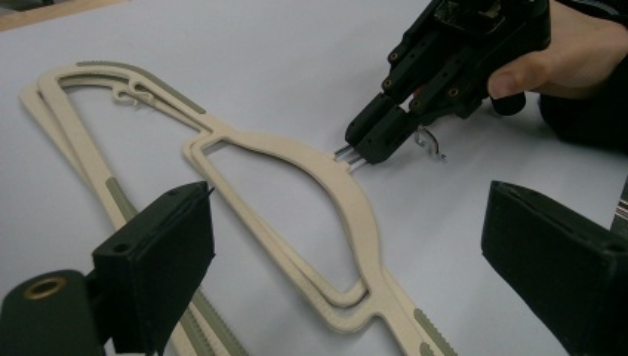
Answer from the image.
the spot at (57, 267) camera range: 16.3 centimeters.
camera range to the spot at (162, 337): 6.9 centimeters.
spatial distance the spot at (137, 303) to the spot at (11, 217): 18.1 centimeters.
